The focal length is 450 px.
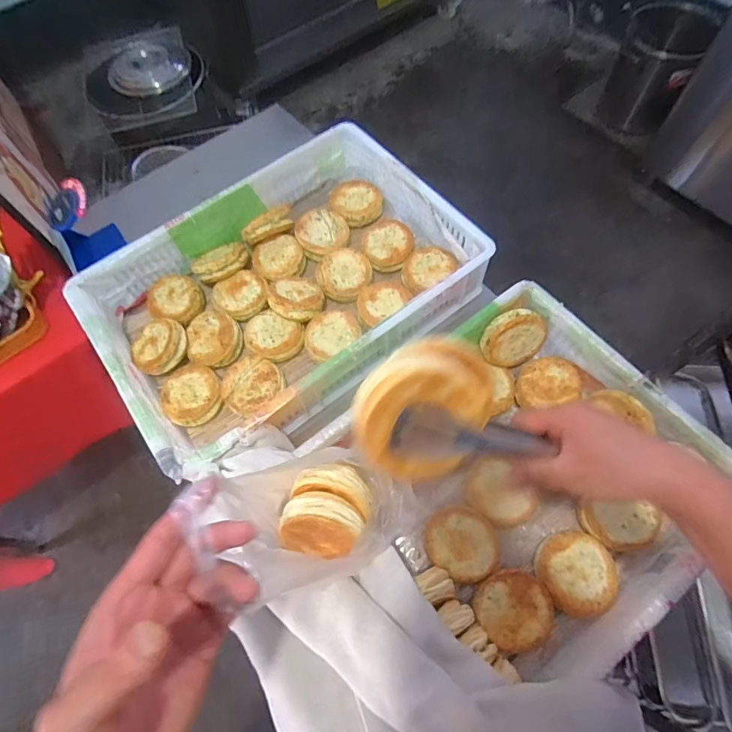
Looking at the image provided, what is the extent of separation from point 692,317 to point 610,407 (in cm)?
113.5

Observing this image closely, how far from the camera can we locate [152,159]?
1.559 m

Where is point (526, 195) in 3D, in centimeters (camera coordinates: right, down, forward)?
(70.9, -75.6, 200.4)

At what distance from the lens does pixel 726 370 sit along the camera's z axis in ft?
2.302

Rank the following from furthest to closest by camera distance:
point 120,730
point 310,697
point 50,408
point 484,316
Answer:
1. point 50,408
2. point 484,316
3. point 310,697
4. point 120,730

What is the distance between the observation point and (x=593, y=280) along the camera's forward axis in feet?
6.128

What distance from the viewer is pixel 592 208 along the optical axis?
1.897 meters

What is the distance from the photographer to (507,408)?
2.261ft

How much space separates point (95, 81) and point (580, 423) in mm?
2072

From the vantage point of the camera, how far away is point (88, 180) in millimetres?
2137

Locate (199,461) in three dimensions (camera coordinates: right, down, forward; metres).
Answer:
(-0.222, 0.128, 0.604)

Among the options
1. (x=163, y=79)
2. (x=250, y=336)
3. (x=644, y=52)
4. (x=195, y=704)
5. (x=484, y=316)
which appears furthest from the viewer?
(x=644, y=52)

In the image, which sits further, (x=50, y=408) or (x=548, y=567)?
(x=50, y=408)

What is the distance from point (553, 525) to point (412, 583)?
0.245 metres

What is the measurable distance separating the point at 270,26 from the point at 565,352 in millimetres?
2169

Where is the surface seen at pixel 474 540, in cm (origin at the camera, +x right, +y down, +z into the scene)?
(14.7, 23.7, 61.4)

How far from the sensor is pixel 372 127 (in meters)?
2.283

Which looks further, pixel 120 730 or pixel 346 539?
pixel 346 539

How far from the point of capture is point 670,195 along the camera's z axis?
6.384ft

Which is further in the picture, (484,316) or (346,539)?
(484,316)

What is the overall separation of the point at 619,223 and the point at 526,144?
518 mm

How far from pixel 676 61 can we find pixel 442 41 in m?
1.110

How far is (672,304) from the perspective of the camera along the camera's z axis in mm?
1576
